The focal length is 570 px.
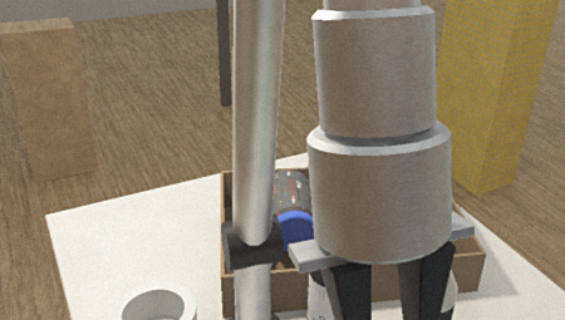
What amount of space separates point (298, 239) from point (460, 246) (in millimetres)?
266

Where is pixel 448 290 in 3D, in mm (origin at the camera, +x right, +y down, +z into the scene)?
(201, 159, 673)

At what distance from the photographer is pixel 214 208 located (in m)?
1.029

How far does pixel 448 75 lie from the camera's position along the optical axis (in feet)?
7.493

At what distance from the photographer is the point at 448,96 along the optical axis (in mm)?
2312

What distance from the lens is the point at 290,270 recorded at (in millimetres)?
784

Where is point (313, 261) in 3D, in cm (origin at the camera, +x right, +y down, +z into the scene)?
(1.4, 4.6, 26.1)

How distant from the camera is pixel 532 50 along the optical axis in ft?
6.622

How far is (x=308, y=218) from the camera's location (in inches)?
33.00

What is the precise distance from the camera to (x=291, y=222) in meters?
0.837

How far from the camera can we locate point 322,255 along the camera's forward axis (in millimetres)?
264

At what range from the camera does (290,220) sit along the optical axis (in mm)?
834

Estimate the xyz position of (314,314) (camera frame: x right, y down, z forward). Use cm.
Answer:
(4.1, 19.7, 73.3)

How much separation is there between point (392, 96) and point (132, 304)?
2.106 ft
